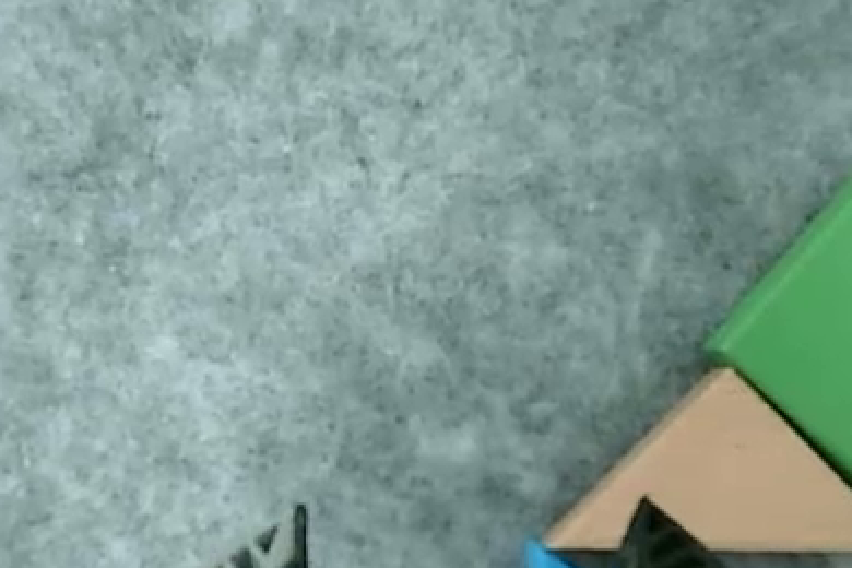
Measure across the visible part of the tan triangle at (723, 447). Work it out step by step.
Physical size ~ 2.4 cm
Edges: (723, 370), (723, 549)
Size in pixels = 549 - 370 = 179 px
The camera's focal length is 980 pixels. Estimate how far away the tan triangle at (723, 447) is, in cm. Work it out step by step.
Depth = focal length * physical size / size in pixels = 980 * 2.4 / 179 = 13.1 cm
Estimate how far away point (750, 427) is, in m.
0.129
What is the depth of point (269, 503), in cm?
13.9
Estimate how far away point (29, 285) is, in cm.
13.8
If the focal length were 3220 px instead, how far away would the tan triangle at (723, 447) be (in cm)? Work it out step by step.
Depth = focal length * physical size / size in pixels = 3220 * 2.4 / 179 = 43.2 cm
